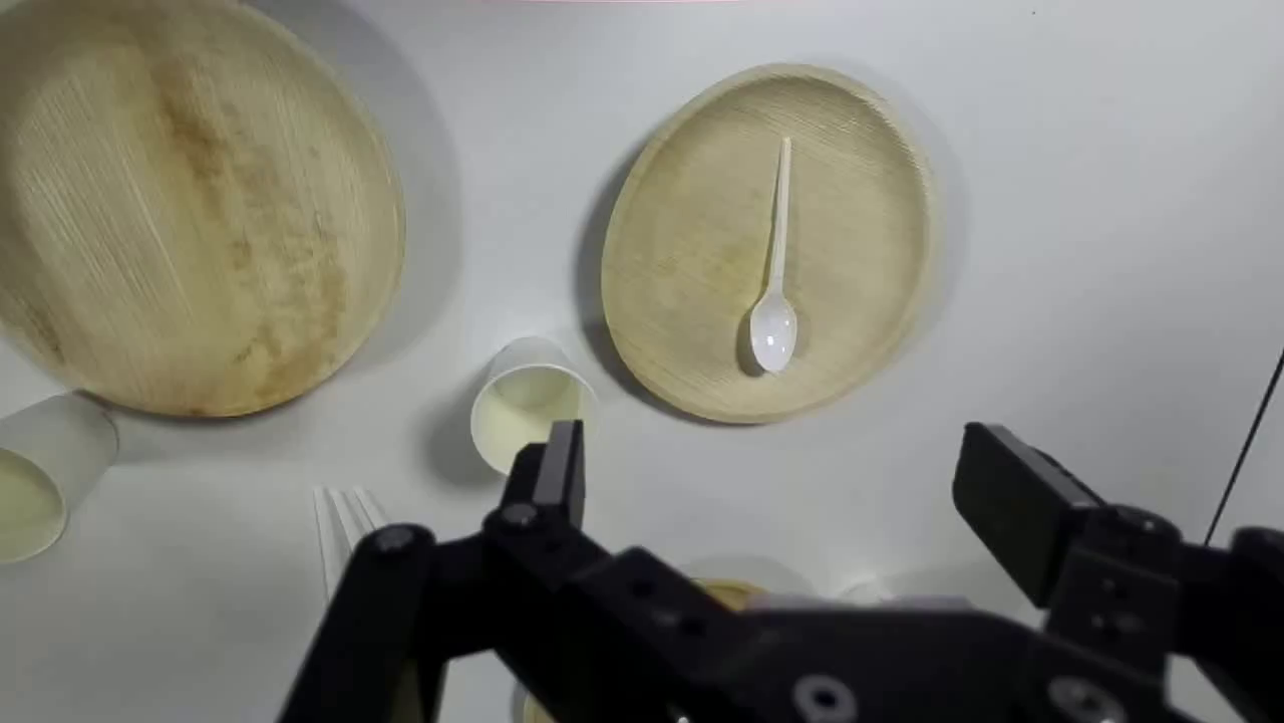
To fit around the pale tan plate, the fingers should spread 244 mm.
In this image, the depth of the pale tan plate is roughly 480 mm.
